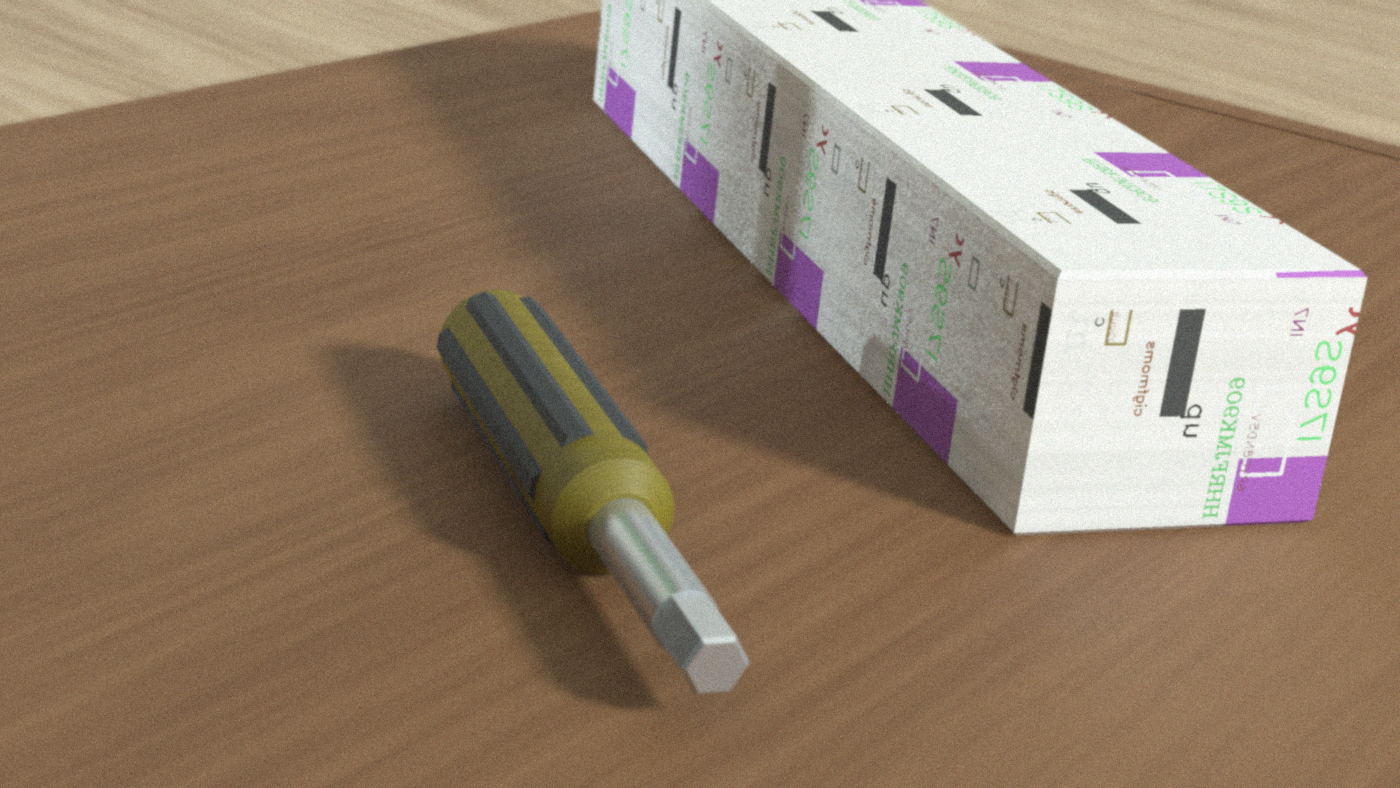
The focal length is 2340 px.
(1) How far does the box at (x=1000, y=258) lie from the point of view of this shot?
A) 0.654m
B) 0.297m
Solution: B) 0.297m
(2) The screwdriver at (x=583, y=474) or the surface at (x=91, y=94), farther from camera?
A) the screwdriver at (x=583, y=474)
B) the surface at (x=91, y=94)
Solution: B) the surface at (x=91, y=94)
(3) Can you tell how far the surface at (x=1339, y=147) is from the camera?
A) 0.502m
B) 0.286m
C) 0.093m
D) 0.163m
Solution: A) 0.502m
(4) Please report the distance between the lens and the surface at (x=517, y=457).
A) 0.278m
B) 0.181m
Solution: A) 0.278m
(5) Give me the range from the camera to the surface at (x=994, y=381).
A) 0.192m
B) 0.300m
Solution: B) 0.300m
(6) Tell me if the surface at (x=404, y=74) is farther away than the surface at (x=701, y=354).
A) No
B) Yes
Solution: B) Yes
